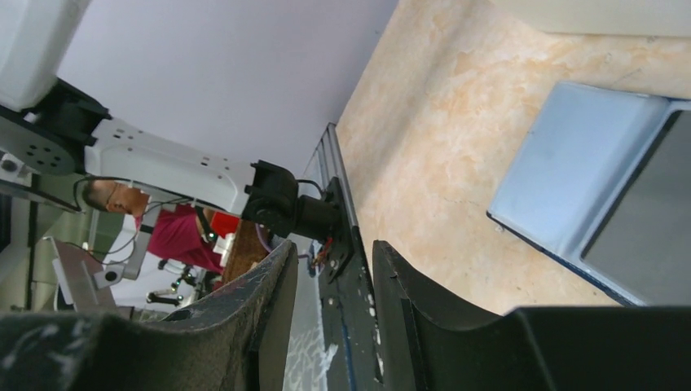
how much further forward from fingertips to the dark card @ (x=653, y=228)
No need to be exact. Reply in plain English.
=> Around 12 mm to go.
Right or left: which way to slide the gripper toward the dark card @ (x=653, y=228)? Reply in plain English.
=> Right, no doubt.
